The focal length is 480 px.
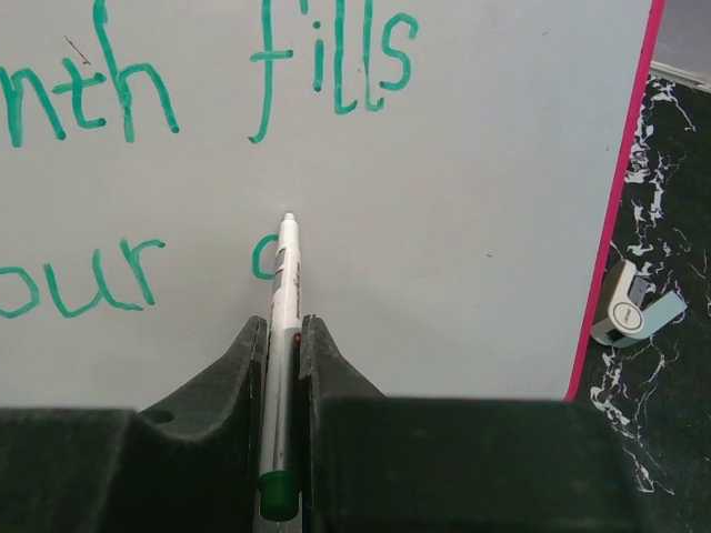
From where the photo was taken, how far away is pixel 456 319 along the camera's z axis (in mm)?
256

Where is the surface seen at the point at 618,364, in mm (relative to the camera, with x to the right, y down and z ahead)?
(188, 71, 363)

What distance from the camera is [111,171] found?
0.180m

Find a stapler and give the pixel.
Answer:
(634, 313)

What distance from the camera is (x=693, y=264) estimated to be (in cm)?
41.5

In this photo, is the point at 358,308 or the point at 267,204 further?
the point at 358,308

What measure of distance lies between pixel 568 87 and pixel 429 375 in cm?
15.6

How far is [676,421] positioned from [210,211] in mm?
345

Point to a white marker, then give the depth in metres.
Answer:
[284, 300], 0.157 metres

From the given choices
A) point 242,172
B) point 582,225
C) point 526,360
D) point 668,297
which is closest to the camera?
point 242,172

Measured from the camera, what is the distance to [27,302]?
0.192 m

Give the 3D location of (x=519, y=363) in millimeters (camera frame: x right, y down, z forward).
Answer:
(92, 55, 282)

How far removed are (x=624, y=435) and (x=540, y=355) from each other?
0.114 m

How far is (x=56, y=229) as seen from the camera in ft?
0.601

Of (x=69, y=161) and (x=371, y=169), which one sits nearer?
(x=69, y=161)

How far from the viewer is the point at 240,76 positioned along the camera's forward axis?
0.180 metres

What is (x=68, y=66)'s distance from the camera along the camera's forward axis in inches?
6.39

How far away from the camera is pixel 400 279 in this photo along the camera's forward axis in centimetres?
23.6

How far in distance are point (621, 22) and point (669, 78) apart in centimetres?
38.3
